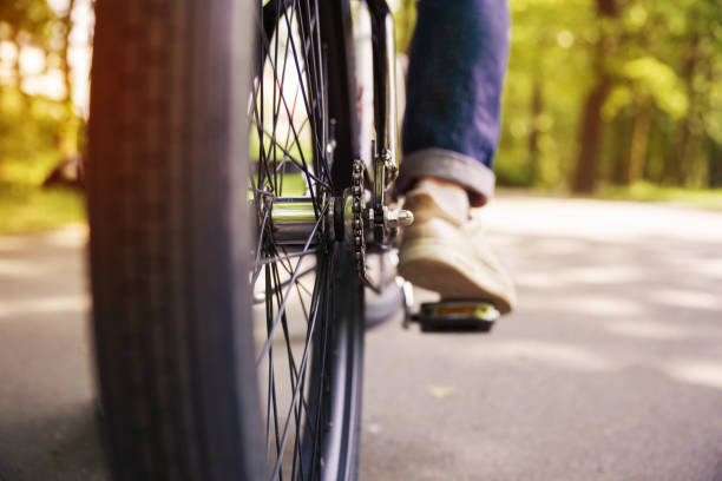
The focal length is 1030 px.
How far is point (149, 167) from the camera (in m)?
0.692
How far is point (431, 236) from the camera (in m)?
1.131
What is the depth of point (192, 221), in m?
0.692
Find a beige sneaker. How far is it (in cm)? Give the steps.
Location: (451, 255)
Edge pixels: (404, 208), (511, 309)
Apparent span = √((511 - 404)² + (309 - 208)²) = 147 px
Physical span ≈ 16.4 cm
Depth = focal length × physical span / apparent span = 1030 × 16.4 / 147 = 114.9 cm
